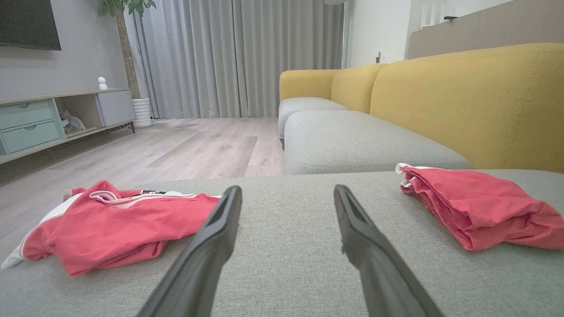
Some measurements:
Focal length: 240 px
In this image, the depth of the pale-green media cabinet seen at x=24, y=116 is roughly 1.52 metres.
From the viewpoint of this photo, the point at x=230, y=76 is 3.60 metres away.
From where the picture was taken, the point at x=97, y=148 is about 2.16 metres away.
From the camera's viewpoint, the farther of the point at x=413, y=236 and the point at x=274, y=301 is the point at x=413, y=236.
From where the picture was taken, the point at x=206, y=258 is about 0.07 metres away.
